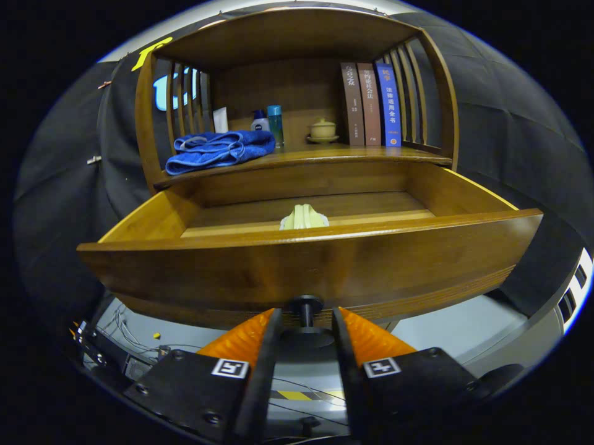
Question: In terms of distance to the camera, which is greater: the wooden drawer at <310, 272> or the blue towel at <216, 150>?
(A) the wooden drawer (B) the blue towel
Answer: (B)

Question: In terms of distance to the camera, which is greater: the lidded cup at <322, 130> or the grey floor at <451, 327>?
(A) the grey floor (B) the lidded cup
Answer: (B)

Question: In terms of distance to the camera, which is greater: the spot at <294, 159> or the spot at <398, 171>?
(A) the spot at <398, 171> (B) the spot at <294, 159>
Answer: (A)

